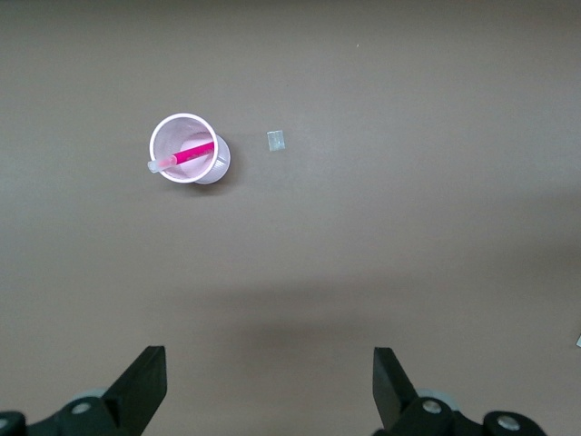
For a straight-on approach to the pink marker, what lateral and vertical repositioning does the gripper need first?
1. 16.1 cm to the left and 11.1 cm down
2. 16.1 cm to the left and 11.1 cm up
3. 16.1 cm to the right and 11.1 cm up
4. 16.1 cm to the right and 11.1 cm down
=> 2.
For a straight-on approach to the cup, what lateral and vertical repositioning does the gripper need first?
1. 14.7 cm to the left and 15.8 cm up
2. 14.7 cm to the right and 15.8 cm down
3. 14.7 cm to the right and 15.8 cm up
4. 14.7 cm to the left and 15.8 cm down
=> 1.
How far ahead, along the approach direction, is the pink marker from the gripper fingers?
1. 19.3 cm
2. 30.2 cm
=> 2.
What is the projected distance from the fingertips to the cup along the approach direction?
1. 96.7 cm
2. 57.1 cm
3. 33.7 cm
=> 3.
